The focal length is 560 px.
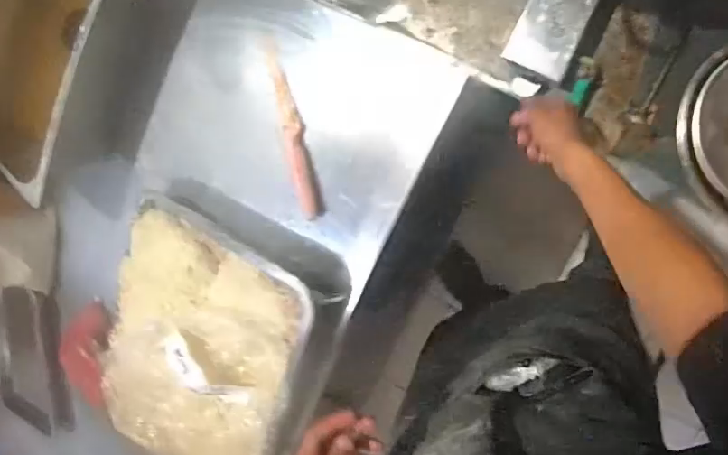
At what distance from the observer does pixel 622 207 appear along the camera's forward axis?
1.532 ft

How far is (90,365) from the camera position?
2.784 ft

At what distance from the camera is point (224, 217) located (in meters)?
0.70

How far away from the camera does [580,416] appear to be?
45.6cm

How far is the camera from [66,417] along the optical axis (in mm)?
897

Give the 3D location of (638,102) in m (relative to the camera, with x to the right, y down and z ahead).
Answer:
(0.369, -0.167, 0.675)

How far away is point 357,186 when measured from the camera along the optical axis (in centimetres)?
63.1

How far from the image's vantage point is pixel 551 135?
22.26 inches

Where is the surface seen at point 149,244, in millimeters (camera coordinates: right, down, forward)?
(-273, 27, 667)

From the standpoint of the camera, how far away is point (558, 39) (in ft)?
2.13

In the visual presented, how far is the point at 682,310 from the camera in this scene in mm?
381
